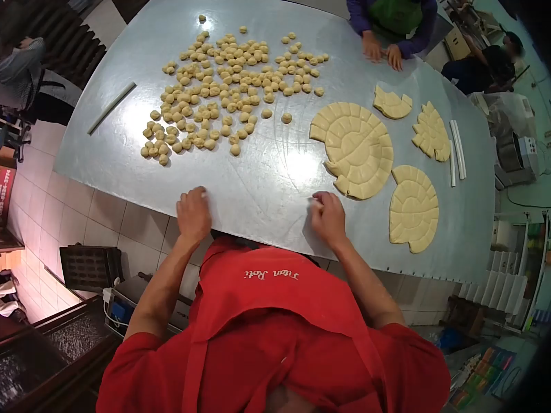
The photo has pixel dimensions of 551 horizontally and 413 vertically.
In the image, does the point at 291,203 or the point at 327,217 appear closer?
the point at 327,217

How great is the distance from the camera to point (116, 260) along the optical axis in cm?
120.0

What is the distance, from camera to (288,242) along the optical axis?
1.974 ft

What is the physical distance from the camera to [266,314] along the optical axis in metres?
0.259

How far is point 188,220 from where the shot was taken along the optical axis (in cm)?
51.3

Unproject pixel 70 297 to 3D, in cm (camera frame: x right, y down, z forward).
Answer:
(-194.8, 93.0, 116.9)

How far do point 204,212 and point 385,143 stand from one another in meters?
0.623

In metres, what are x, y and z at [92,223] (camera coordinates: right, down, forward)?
(-1.512, 0.154, 1.278)

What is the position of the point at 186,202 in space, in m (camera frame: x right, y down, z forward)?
(-0.232, -0.009, 0.526)

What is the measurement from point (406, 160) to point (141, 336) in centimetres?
90.7

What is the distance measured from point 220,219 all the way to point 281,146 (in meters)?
0.277

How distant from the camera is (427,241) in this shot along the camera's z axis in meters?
0.652

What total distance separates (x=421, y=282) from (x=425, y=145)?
4.662ft

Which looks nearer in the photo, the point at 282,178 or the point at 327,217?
the point at 327,217

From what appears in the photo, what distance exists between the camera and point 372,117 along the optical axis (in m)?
0.651

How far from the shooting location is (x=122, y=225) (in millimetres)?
1322

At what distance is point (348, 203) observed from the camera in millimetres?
631

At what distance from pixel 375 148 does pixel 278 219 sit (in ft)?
1.325

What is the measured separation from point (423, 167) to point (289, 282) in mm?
700

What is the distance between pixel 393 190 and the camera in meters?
0.643

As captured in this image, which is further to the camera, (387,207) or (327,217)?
(387,207)
